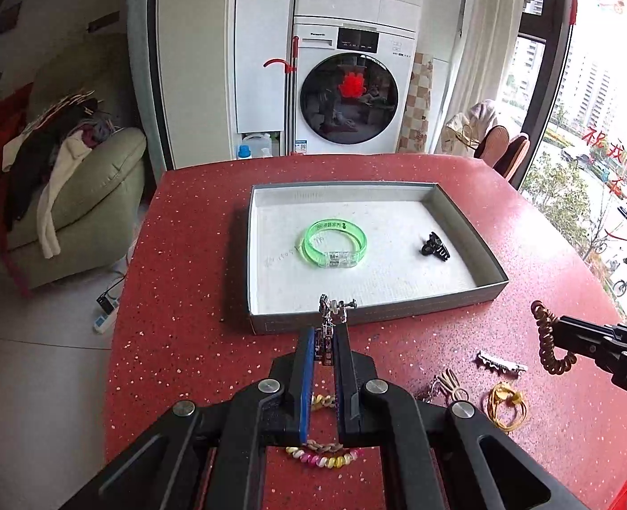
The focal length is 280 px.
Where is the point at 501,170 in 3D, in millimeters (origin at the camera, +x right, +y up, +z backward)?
(794, 364, -938)

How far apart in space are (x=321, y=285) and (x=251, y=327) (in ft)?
0.286

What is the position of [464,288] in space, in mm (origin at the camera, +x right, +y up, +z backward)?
(185, -40, -301)

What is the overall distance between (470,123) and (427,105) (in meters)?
0.423

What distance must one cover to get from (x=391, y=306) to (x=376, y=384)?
0.178 metres

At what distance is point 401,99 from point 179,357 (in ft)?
4.821

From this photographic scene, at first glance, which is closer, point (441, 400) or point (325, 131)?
point (441, 400)

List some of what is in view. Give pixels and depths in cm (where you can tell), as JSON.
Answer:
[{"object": "yellow elastic", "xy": [507, 405], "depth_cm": 19.6}, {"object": "silver barrette", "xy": [500, 363], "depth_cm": 22.5}, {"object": "green bracelet", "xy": [332, 246]}, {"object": "spiral tie", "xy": [545, 339]}, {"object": "bunny clip", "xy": [448, 382], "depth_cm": 21.7}]

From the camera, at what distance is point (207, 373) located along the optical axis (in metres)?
0.224

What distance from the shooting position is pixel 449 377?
0.222m

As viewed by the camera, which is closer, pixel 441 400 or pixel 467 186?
pixel 441 400

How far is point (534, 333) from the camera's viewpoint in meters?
0.255

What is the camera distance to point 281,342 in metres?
0.251

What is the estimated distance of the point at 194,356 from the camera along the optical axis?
0.770ft

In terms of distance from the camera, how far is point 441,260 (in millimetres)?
333

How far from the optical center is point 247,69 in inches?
41.62

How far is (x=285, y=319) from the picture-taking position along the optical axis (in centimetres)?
23.8

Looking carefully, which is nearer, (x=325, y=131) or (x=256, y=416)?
(x=256, y=416)
